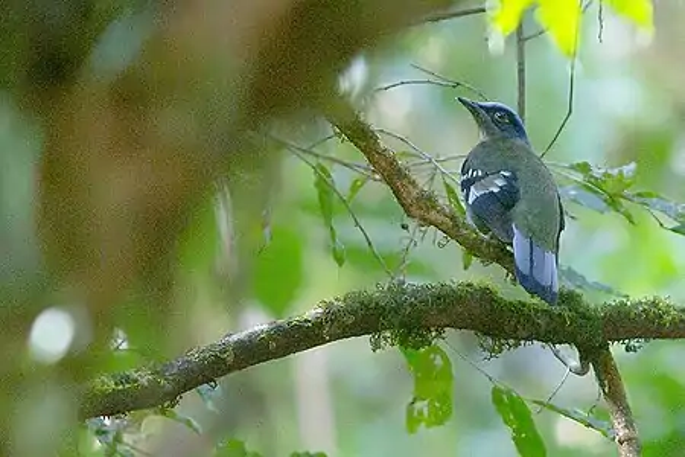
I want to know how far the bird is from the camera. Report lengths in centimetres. About 210.2 centimetres from the camera.
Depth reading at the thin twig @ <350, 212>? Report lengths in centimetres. The depth is 172.8 centimetres.
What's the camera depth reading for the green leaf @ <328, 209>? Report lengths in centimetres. Approximately 172.9 centimetres.
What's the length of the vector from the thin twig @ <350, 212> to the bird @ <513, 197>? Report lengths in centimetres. Straight line: 42.6 centimetres.
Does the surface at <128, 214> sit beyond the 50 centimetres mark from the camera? Yes.
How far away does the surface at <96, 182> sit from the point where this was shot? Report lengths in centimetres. About 85.6 centimetres.
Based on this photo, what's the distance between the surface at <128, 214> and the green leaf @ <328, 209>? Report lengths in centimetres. About 87.6 centimetres, straight-line.
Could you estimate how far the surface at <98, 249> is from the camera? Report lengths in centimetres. 85.8 centimetres, roughly.
